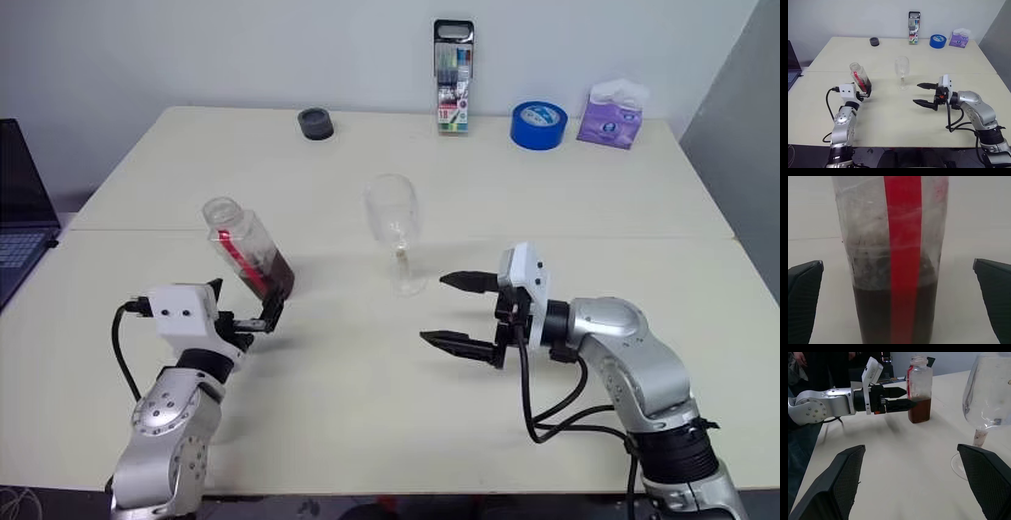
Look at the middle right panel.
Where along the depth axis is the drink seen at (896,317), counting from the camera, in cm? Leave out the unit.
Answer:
12.1
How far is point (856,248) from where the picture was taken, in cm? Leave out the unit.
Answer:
9.6
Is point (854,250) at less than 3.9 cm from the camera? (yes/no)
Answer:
no
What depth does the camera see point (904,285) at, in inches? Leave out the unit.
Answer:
4.3
